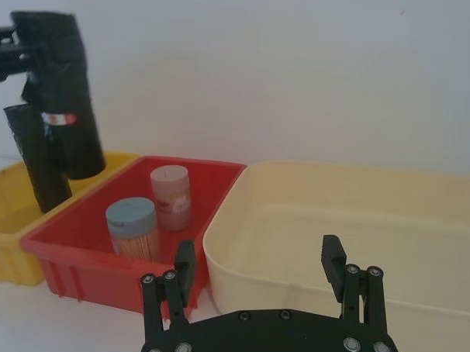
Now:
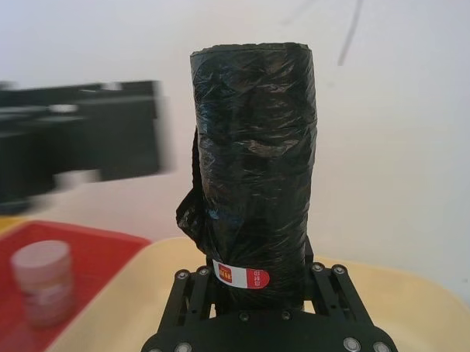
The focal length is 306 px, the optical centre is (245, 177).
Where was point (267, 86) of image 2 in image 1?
moved
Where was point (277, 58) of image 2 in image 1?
moved
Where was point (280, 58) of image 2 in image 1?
moved
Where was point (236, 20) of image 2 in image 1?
out of view
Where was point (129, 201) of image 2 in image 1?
[215, 136]
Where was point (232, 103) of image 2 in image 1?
moved
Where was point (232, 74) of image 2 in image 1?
moved
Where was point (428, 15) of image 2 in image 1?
out of view
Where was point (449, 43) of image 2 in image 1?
out of view
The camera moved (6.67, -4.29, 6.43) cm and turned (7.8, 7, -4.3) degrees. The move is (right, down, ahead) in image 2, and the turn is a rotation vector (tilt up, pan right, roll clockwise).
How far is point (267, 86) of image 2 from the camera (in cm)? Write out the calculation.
In image 1: it moved, so can't triangulate
Depth ≈ 9.8 cm
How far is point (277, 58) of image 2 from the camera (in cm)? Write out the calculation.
In image 1: it moved, so can't triangulate
Depth ≈ 9.5 cm
